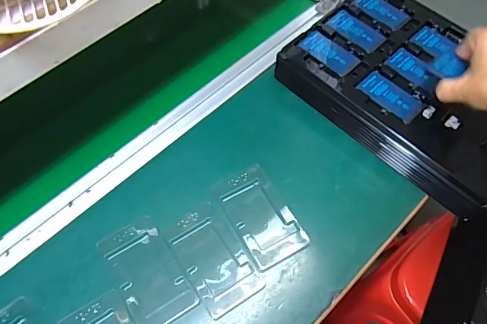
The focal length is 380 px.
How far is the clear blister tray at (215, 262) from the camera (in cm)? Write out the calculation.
Opposite edges: (185, 214), (242, 303)
Physical size ≈ 12.8 cm
Size in the image = √((242 − 185)² + (303 − 214)²) = 106 px
Distance from the camera = focal length × physical size / size in the image = 380 × 12.8 / 106 = 45.9 cm
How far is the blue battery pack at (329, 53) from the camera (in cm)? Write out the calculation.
Opposite edges: (305, 36), (352, 70)
Physical size ≈ 8.4 cm
Size in the image = √((352 − 305)² + (70 − 36)²) = 58 px
Distance from the camera = focal length × physical size / size in the image = 380 × 8.4 / 58 = 55.0 cm
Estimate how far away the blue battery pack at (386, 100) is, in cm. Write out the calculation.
Opposite edges: (363, 79), (417, 115)
Physical size ≈ 8.8 cm
Size in the image = √((417 − 363)² + (115 − 79)²) = 65 px
Distance from the camera = focal length × physical size / size in the image = 380 × 8.8 / 65 = 51.4 cm
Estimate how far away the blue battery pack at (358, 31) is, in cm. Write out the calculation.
Opposite edges: (331, 16), (379, 47)
Physical size ≈ 8.4 cm
Size in the image = √((379 − 331)² + (47 − 16)²) = 57 px
Distance from the camera = focal length × physical size / size in the image = 380 × 8.4 / 57 = 56.0 cm
